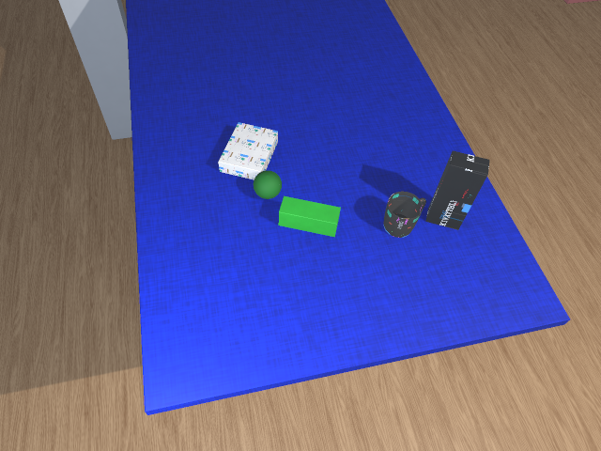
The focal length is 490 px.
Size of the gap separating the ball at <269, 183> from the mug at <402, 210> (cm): 24.4
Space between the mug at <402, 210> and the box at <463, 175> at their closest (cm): 1.3
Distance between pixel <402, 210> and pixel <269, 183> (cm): 31.3
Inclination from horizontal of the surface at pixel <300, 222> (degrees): 90
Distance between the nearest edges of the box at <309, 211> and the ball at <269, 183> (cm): 2.7
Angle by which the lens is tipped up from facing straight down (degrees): 35
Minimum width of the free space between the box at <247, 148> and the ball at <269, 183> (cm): 0.8
